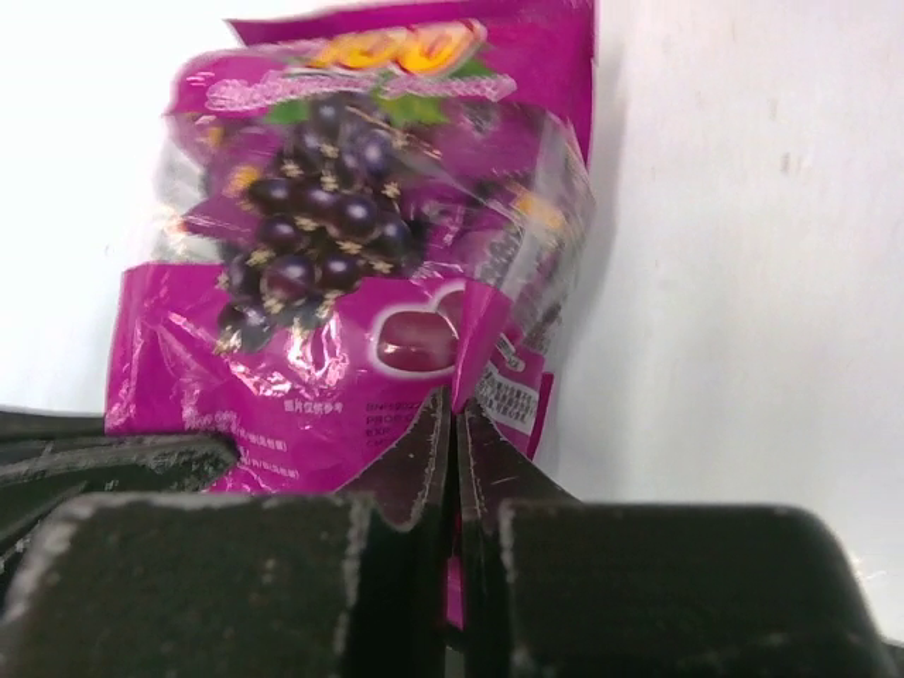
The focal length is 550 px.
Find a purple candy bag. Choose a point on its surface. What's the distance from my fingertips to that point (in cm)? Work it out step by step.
Where the fingertips would meet: at (456, 402), depth ≈ 14.9 cm
Purple candy bag: at (375, 246), depth ≈ 14.8 cm
Ahead = object depth − fingertip depth = 14.8 − 14.9 = -0.1 cm
Right of the fingertips ≈ -2.2 cm
Down from the fingertips ≈ -4.2 cm
Distance = √(ahead² + right² + down²) = √((-0.1)² + (-2.2)² + (-4.2)²) = 4.7 cm
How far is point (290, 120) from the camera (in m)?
0.156
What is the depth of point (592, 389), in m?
0.187
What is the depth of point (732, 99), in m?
0.191
